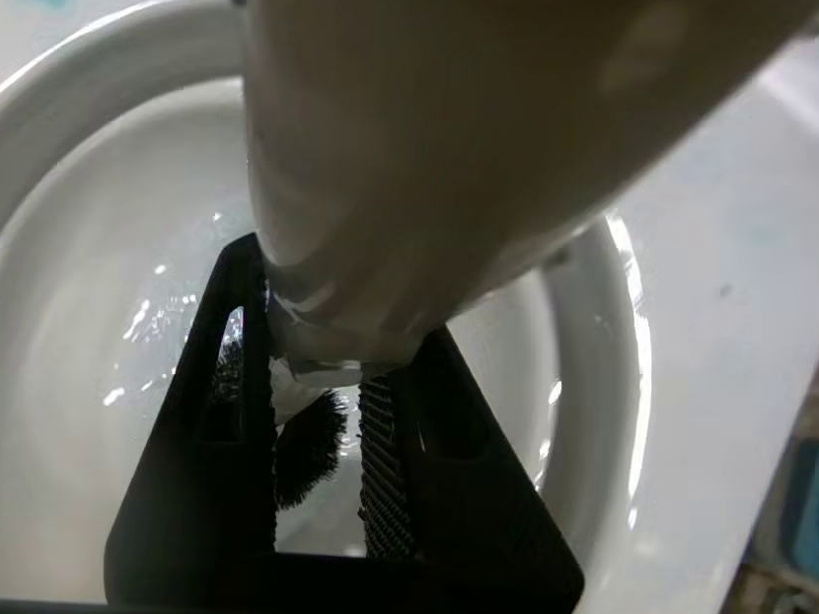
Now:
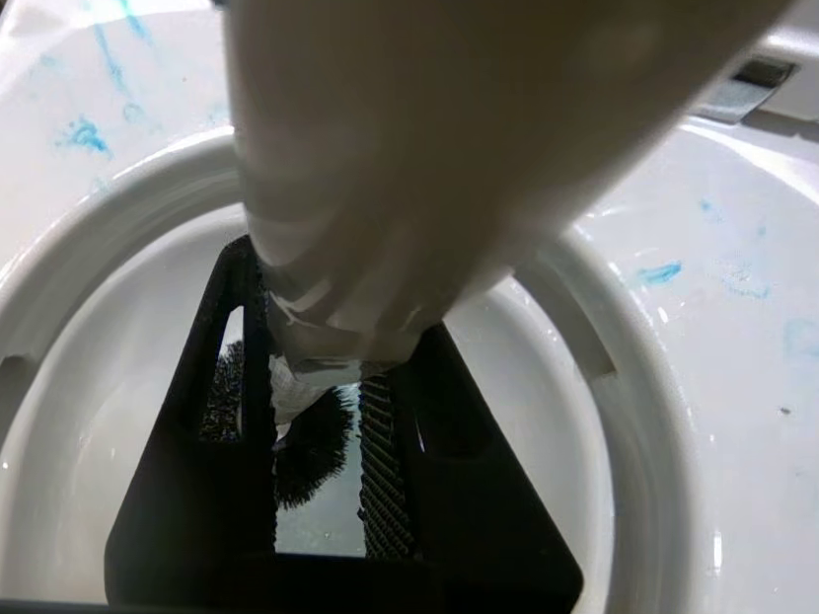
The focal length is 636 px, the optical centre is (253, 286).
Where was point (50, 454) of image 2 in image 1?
[3, 339]
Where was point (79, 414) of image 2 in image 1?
[34, 300]
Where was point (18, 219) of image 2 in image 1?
out of view
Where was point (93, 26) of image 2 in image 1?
out of view
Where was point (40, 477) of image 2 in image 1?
out of view
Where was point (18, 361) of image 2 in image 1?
out of view
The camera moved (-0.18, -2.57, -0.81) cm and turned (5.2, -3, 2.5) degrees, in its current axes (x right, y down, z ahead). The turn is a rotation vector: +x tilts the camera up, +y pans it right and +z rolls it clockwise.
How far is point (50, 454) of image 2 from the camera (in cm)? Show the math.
Same point in image 1: (3, 339)
Lens distortion: small
Corrected for the turn = (3, 339) rotated by (-5.2, 3, -2.5) degrees = (42, 406)
Parallax in y = 406 − 454 = -48 px
Pixels from centre = 406 − 286 = 120 px
Depth = (focal length × move down − pixels from centre × move ahead) ÷ parallax = (636 × (-2.57) − 120 × (-0.81)) ÷ (-48) = (-1634.52 − (-97.2)) ÷ (-48) = -1537.32 ÷ (-48) = 32.0 cm
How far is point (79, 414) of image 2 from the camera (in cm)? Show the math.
Same point in image 1: (34, 300)
Lens distortion: small
Corrected for the turn = (34, 300) rotated by (-5.2, 3, -2.5) degrees = (71, 366)
Parallax in y = 366 − 414 = -48 px
Pixels from centre = 366 − 286 = 80 px
Depth = (focal length × move down − pixels from centre × move ahead) ÷ parallax = (636 × (-2.57) − 80 × (-0.81)) ÷ (-48) = (-1634.52 − (-64.8)) ÷ (-48) = -1569.72 ÷ (-48) = 32.7 cm
